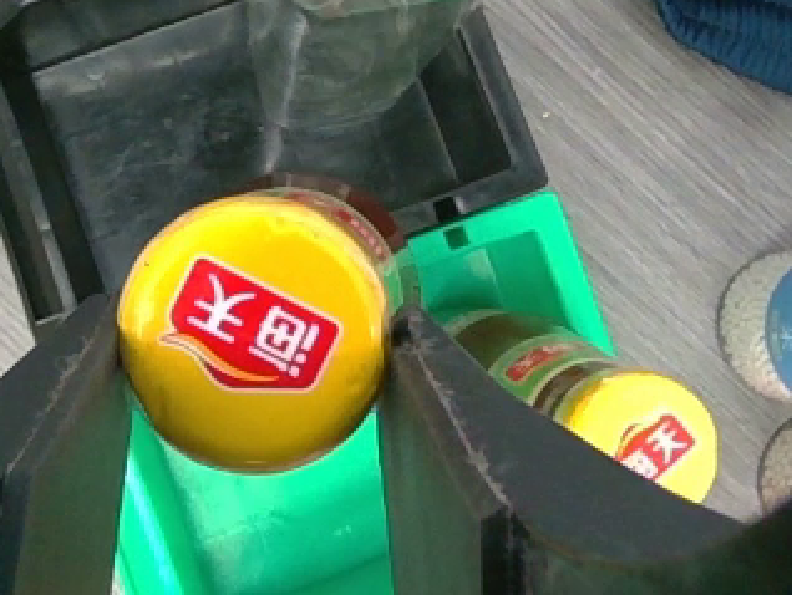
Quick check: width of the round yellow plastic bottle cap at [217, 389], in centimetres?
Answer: 3.2 centimetres
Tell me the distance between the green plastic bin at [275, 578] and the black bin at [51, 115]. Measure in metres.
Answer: 0.195 metres
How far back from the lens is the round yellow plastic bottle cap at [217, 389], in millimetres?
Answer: 126 millimetres
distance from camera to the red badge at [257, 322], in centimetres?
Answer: 12.6 centimetres
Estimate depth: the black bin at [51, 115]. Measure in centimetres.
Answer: 41.8 centimetres
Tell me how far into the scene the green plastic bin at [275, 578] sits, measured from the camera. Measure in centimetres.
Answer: 40.1 centimetres
